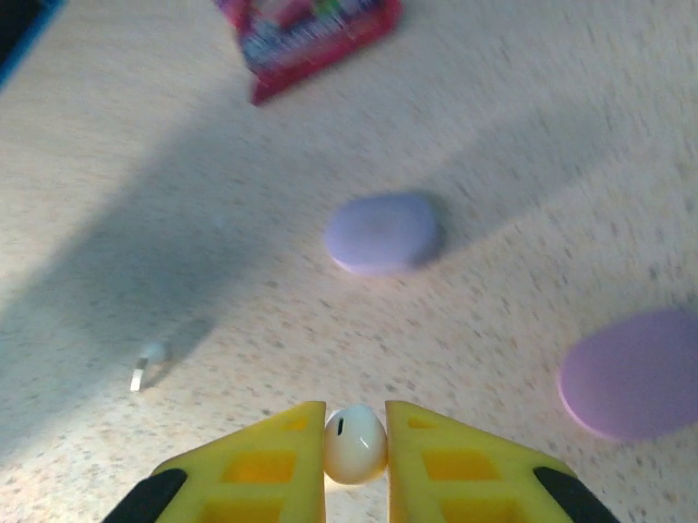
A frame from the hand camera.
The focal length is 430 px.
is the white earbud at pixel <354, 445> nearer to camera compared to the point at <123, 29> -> Yep.
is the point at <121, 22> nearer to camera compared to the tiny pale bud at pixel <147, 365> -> Nope.
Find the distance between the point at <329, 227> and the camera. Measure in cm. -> 23.0 centimeters.
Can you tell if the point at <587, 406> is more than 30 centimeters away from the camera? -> Nope.
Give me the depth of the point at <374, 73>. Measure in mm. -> 296 millimeters.
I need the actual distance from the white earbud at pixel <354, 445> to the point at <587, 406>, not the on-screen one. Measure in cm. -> 11.2 centimeters.
